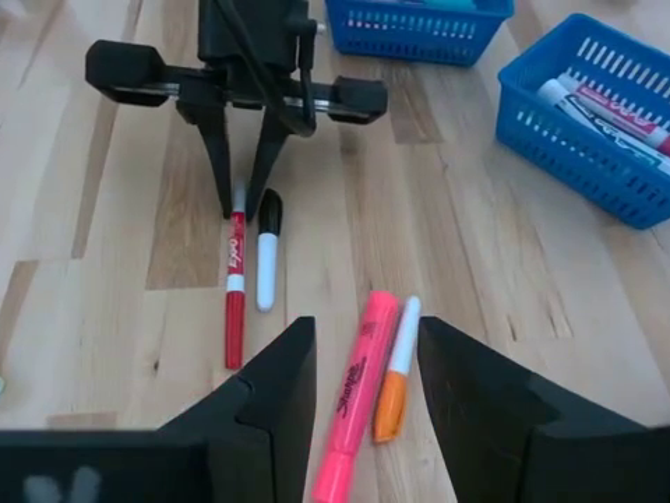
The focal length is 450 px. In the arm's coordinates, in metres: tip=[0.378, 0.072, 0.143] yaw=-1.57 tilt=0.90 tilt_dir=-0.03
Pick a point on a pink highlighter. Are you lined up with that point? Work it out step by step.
Pink highlighter: pixel (351, 377)
Going straight down, the gripper lands at: (335, 433)
Gap right in the image: about 0.009 m
Gap up in the image: about 0.029 m
Image right, in the arm's axes = (cos(yaw), sin(yaw)) = (cos(-1.57), sin(-1.57)) = (0.001, -1.000)
Image up, in the arm's axes = (-sin(yaw), cos(yaw)) = (1.000, 0.001)
Move = gap right * image right + gap up * image up = 0.009 * (0.001, -1.000) + 0.029 * (1.000, 0.001) = (0.029, -0.009) m
New position = tip + move = (0.378, 0.072) + (0.029, -0.009) = (0.407, 0.063) m
Length of the move = sqrt(0.029^2 + (-0.009)^2) = 0.030 m
Lined up (within 0.02 m)? 0.030 >= 0.02, so no
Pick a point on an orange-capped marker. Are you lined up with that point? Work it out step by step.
Orange-capped marker: pixel (392, 377)
Going straight down, the gripper lands at: (335, 433)
Gap right in the image: about 0.032 m
Gap up in the image: about 0.030 m
Image right, in the arm's axes = (cos(yaw), sin(yaw)) = (cos(-1.57), sin(-1.57)) = (0.001, -1.000)
Image up, in the arm's axes = (-sin(yaw), cos(yaw)) = (1.000, 0.001)
Move = gap right * image right + gap up * image up = 0.032 * (0.001, -1.000) + 0.030 * (1.000, 0.001) = (0.030, -0.032) m
New position = tip + move = (0.378, 0.072) + (0.030, -0.032) = (0.408, 0.040) m
Length of the move = sqrt(0.030^2 + (-0.032)^2) = 0.044 m
Lined up (within 0.02 m)? 0.044 >= 0.02, so no
